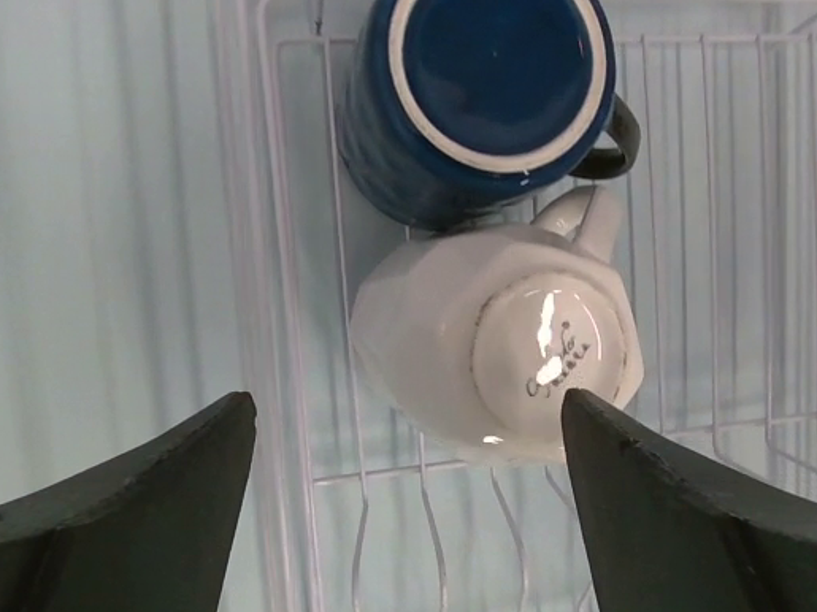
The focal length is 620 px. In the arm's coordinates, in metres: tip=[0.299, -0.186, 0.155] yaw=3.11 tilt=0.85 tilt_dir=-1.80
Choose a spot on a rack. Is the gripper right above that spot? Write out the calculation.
Rack: pixel (432, 584)
Where the gripper would land: (366, 372)
Gap right in the picture ~ 0.043 m
Gap up in the picture ~ -0.118 m
Picture right, in the arm's axes = (cos(yaw), sin(yaw)) = (cos(3.11), sin(3.11)) = (-1.000, 0.032)
Picture up, in the arm's axes = (-sin(yaw), cos(yaw)) = (-0.032, -1.000)
Move = gap right * picture right + gap up * picture up = 0.043 * (-1.000, 0.032) + (-0.118) * (-0.032, -1.000) = (-0.039, 0.119) m
Target = tip + move = (0.299, -0.186) + (-0.039, 0.119) = (0.260, -0.067) m
Length of the move = sqrt((-0.039)**2 + 0.119**2) = 0.125 m
Lined up (within 0.02 m)? 0.125 >= 0.02, so no
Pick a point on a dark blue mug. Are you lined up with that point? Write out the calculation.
Dark blue mug: pixel (478, 100)
Where the gripper would land: (366, 372)
Gap right in the picture ~ 0.030 m
Gap up in the picture ~ 0.086 m
Picture right, in the arm's axes = (cos(yaw), sin(yaw)) = (cos(3.11), sin(3.11)) = (-1.000, 0.032)
Picture up, in the arm's axes = (-sin(yaw), cos(yaw)) = (-0.032, -1.000)
Move = gap right * picture right + gap up * picture up = 0.030 * (-1.000, 0.032) + 0.086 * (-0.032, -1.000) = (-0.033, -0.085) m
Target = tip + move = (0.299, -0.186) + (-0.033, -0.085) = (0.266, -0.271) m
Length of the move = sqrt((-0.033)**2 + (-0.085)**2) = 0.091 m
Lined up (within 0.02 m)? 0.091 >= 0.02, so no
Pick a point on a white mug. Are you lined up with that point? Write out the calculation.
White mug: pixel (475, 325)
Where the gripper would land: (366, 372)
Gap right in the picture ~ 0.020 m
Gap up in the picture ~ 0.019 m
Picture right, in the arm's axes = (cos(yaw), sin(yaw)) = (cos(3.11), sin(3.11)) = (-1.000, 0.032)
Picture up, in the arm's axes = (-sin(yaw), cos(yaw)) = (-0.032, -1.000)
Move = gap right * picture right + gap up * picture up = 0.020 * (-1.000, 0.032) + 0.019 * (-0.032, -1.000) = (-0.021, -0.018) m
Target = tip + move = (0.299, -0.186) + (-0.021, -0.018) = (0.278, -0.204) m
Length of the move = sqrt((-0.021)**2 + (-0.018)**2) = 0.028 m
Lined up (within 0.02 m)? 0.028 >= 0.02, so no
